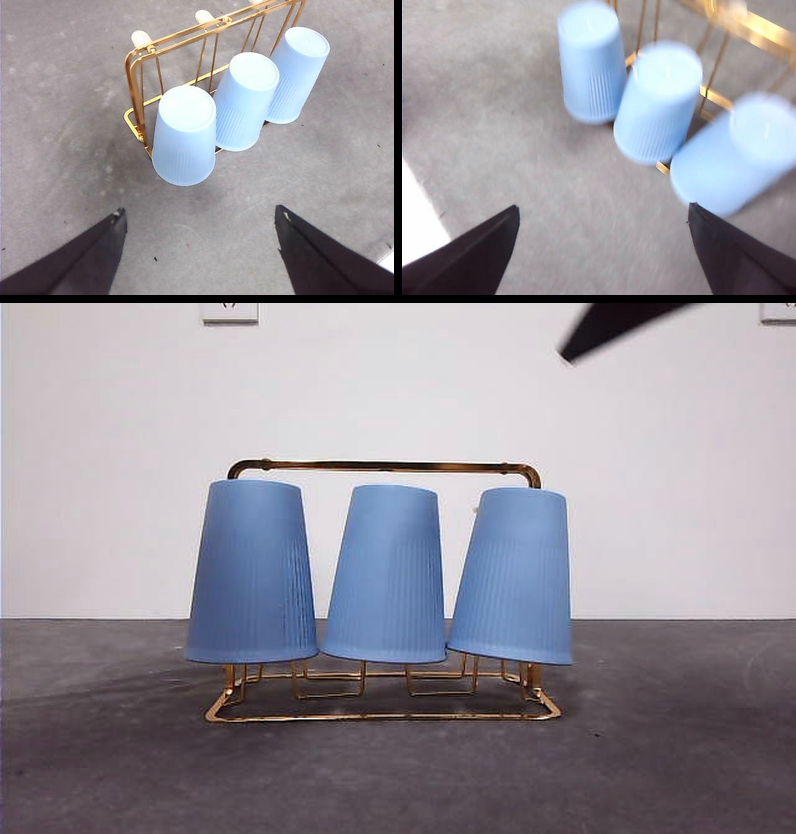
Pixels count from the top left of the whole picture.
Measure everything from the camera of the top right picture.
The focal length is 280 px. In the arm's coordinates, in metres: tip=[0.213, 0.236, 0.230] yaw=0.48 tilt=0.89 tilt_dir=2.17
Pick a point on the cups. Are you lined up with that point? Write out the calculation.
Cups: pixel (661, 101)
Spot straight below the gripper: (629, 266)
Gap right in the image ≈ 0.037 m
Gap up in the image ≈ 0.105 m
Image right, in the arm's axes = (cos(yaw), sin(yaw)) = (cos(0.48), sin(0.48)) = (0.887, 0.462)
Image up, in the arm's axes = (-sin(yaw), cos(yaw)) = (-0.462, 0.887)
Move = gap right × image right + gap up × image up = 0.037 × (0.887, 0.462) + 0.105 × (-0.462, 0.887) = (-0.016, 0.110) m
Target = tip + move = (0.213, 0.236) + (-0.016, 0.110) = (0.197, 0.346) m
Length of the move = √((-0.016)² + 0.110²) = 0.111 m
Lined up (within 0.02 m)? 0.111 ≥ 0.02, so no
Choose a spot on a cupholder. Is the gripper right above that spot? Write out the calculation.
Cupholder: pixel (758, 28)
Spot straight below the gripper: (629, 266)
Gap right in the image ≈ 0.108 m
Gap up in the image ≈ 0.141 m
Image right, in the arm's axes = (cos(yaw), sin(yaw)) = (cos(0.48), sin(0.48)) = (0.887, 0.462)
Image up, in the arm's axes = (-sin(yaw), cos(yaw)) = (-0.462, 0.887)
Move = gap right × image right + gap up × image up = 0.108 × (0.887, 0.462) + 0.141 × (-0.462, 0.887) = (0.031, 0.175) m
Target = tip + move = (0.213, 0.236) + (0.031, 0.175) = (0.244, 0.411) m
Length of the move = √(0.031² + 0.175²) = 0.178 m
Lined up (within 0.02 m)? 0.178 ≥ 0.02, so no
